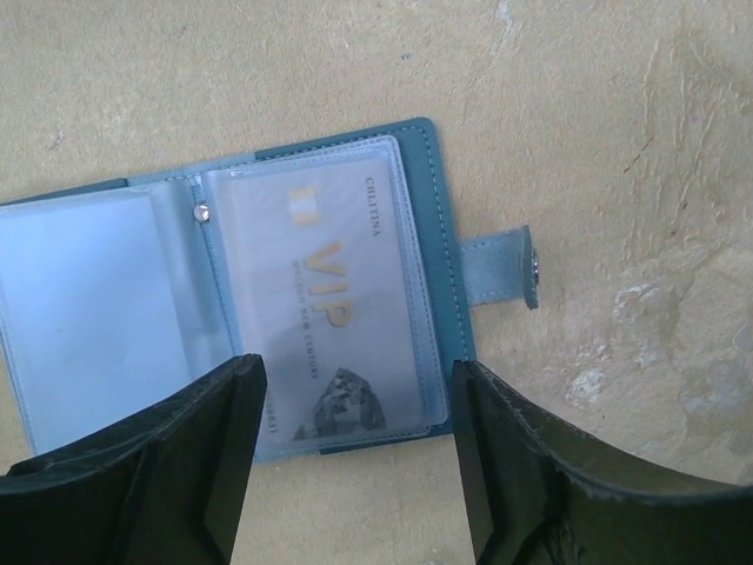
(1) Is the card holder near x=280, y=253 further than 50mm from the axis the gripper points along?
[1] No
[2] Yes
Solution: [1]
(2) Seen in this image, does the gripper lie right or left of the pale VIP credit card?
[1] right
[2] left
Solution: [1]
